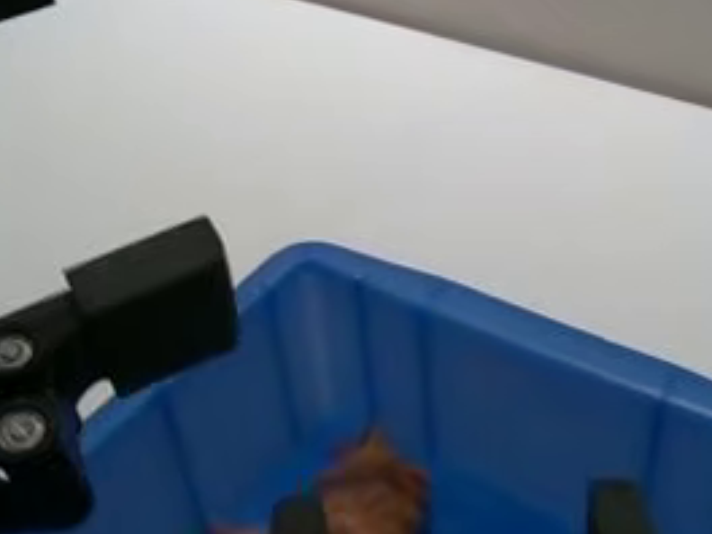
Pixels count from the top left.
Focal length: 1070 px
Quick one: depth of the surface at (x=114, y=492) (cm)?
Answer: 29.1
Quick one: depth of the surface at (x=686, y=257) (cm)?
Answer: 42.6
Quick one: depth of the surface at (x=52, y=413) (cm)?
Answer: 11.6
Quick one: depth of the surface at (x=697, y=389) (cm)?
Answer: 27.5
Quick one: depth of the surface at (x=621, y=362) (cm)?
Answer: 28.5
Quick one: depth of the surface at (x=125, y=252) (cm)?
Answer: 12.9
